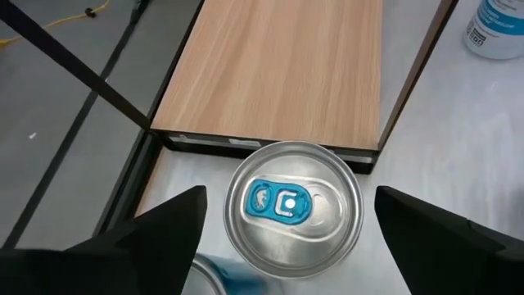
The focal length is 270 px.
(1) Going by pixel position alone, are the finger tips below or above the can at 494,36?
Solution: below
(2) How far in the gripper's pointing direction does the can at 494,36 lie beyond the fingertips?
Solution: 15.8 cm
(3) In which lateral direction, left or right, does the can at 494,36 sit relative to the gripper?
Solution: right
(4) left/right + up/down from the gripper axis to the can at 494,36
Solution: right 19.4 cm; up 7.1 cm
